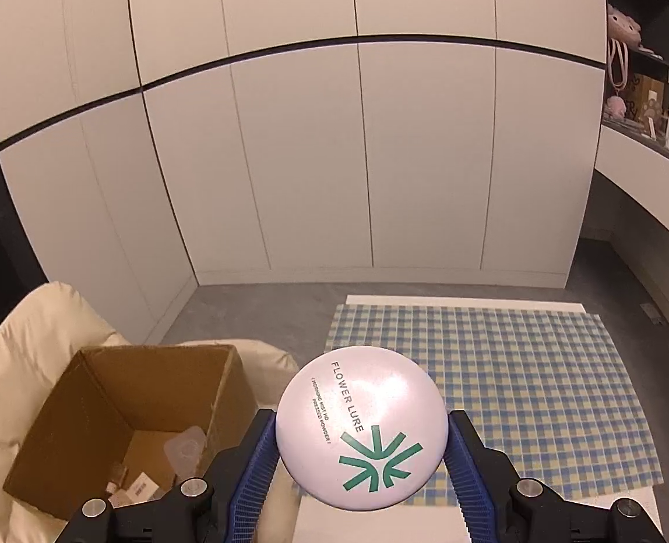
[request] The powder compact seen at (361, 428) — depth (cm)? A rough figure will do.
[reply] approximately 10 cm
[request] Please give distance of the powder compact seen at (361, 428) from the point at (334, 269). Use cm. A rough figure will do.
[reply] approximately 151 cm
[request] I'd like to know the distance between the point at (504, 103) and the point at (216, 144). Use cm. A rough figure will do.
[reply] approximately 110 cm
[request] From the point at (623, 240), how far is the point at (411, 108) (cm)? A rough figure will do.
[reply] approximately 152 cm
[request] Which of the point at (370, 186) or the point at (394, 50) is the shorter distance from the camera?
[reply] the point at (394, 50)
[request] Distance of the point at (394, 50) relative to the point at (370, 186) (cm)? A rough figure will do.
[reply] approximately 54 cm
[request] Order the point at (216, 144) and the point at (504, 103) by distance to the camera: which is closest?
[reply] the point at (504, 103)
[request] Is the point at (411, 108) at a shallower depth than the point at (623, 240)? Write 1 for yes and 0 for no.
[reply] 1
